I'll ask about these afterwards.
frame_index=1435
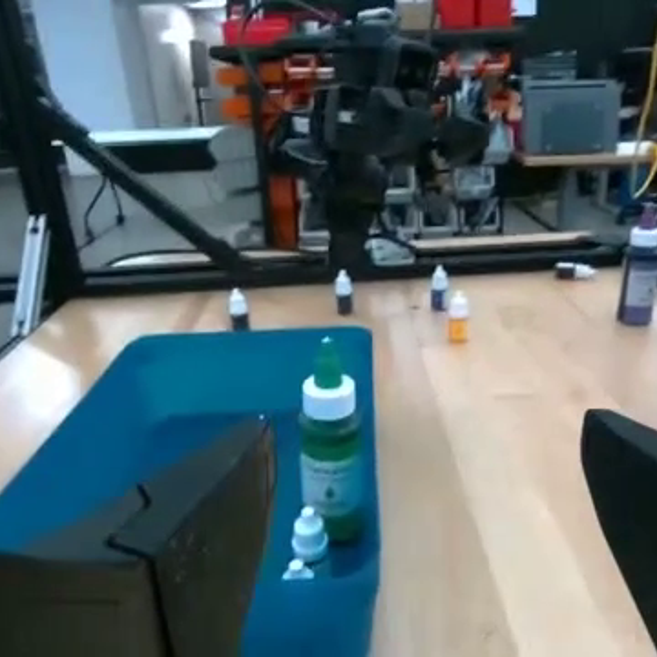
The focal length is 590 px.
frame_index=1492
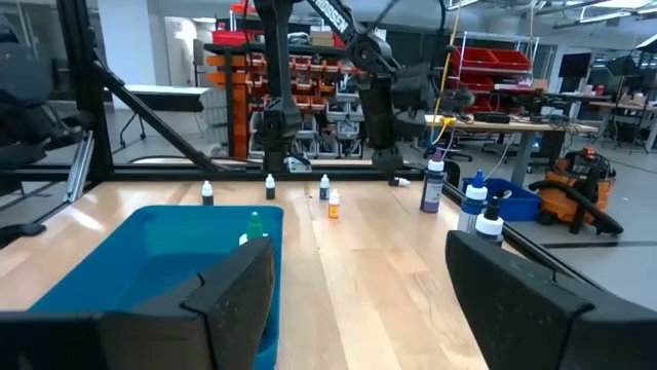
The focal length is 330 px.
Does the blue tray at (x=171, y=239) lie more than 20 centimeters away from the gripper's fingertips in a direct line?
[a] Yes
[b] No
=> a
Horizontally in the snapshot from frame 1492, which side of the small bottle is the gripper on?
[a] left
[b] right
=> a
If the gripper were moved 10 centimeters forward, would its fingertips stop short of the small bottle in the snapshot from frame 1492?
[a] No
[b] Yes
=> b
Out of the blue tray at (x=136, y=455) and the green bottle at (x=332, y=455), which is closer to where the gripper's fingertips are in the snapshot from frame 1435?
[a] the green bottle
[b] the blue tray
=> a
